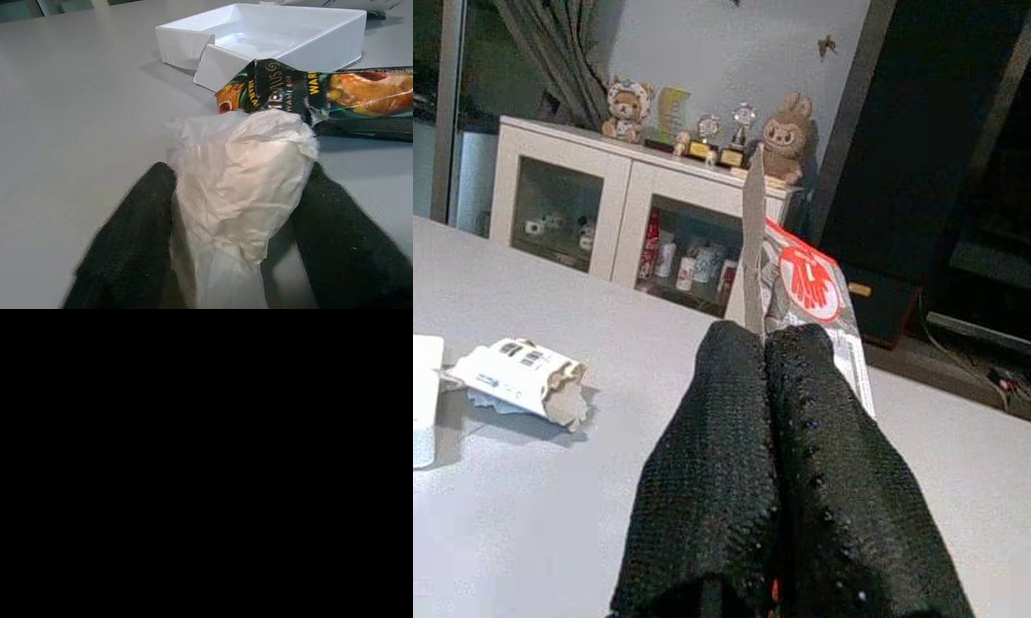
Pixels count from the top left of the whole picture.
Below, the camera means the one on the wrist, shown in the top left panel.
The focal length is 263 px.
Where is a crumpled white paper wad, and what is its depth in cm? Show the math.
Location: (240, 161)
Endpoints: (172, 209), (294, 209)
Apparent size = 294 - 172 = 122 px
Actual size ≈ 3.8 cm
Depth = focal length · actual size / apparent size = 263 · 3.8 / 122 = 8.2 cm
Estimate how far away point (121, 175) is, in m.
0.142
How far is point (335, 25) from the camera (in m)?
0.174
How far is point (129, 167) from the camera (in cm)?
14.7
